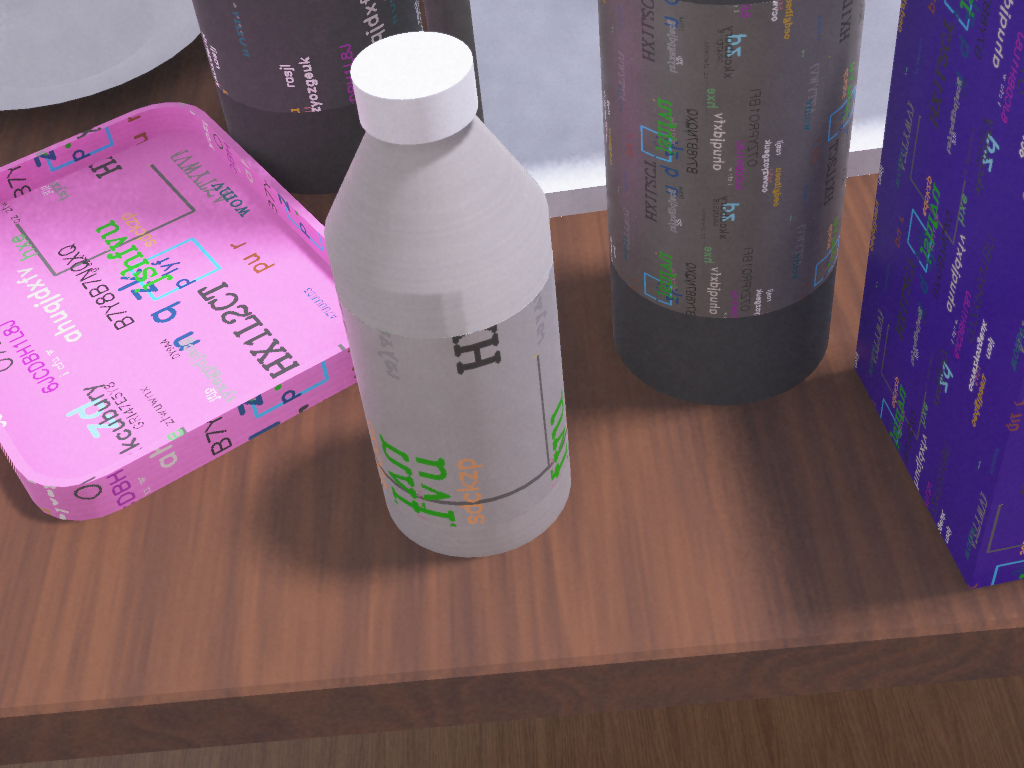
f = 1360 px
<question>I'm checking: the tray at x=154, y=309 further than 870 mm from the camera? Reply YES or NO.</question>
<answer>NO</answer>
<question>How far is the bottle at x=449, y=306 from where the picture was taken? [mm]</question>
<answer>349 mm</answer>
<question>Which one is more distant from the lens: the point at x=322, y=197 or the point at x=744, y=441?</question>
<answer>the point at x=322, y=197</answer>
<question>the depth at the point at x=774, y=585? [mm]</question>
<answer>406 mm</answer>
<question>Give an estimate of the distance between the tray at x=154, y=309 and the point at x=744, y=441. [mm]</question>
<answer>226 mm</answer>
<question>I'd like the distance from the camera to the point at x=723, y=357. [mm]</question>
<answer>443 mm</answer>
<question>Depth ordering question: the point at x=1017, y=250 in front of the point at x=160, y=381 relative to the camera? Reply YES or NO.</question>
<answer>YES</answer>
